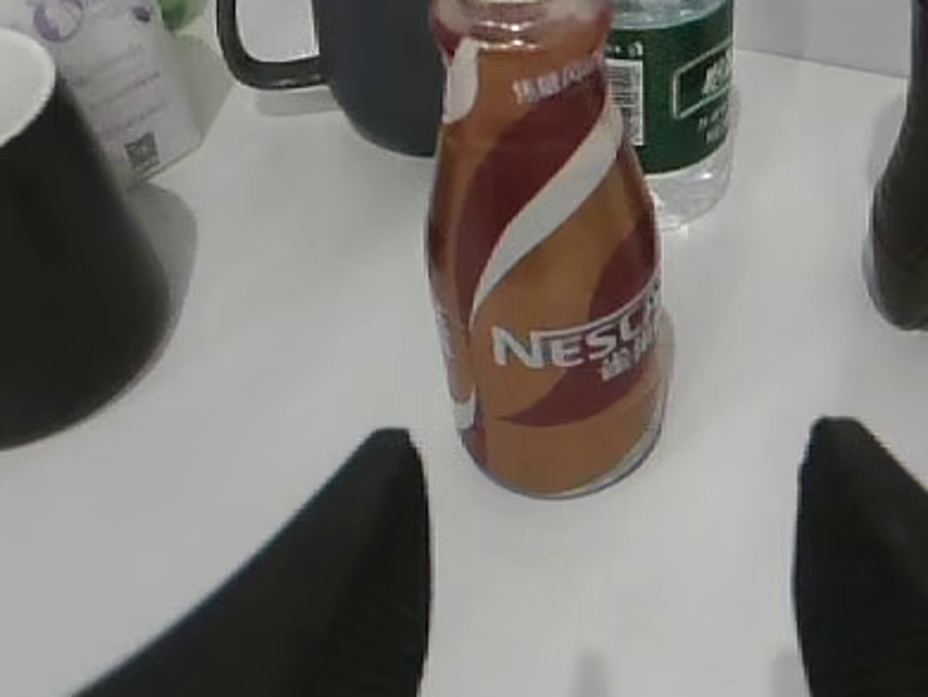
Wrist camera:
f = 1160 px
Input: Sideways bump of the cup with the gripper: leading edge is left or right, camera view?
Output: Left
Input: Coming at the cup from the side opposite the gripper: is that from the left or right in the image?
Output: Left
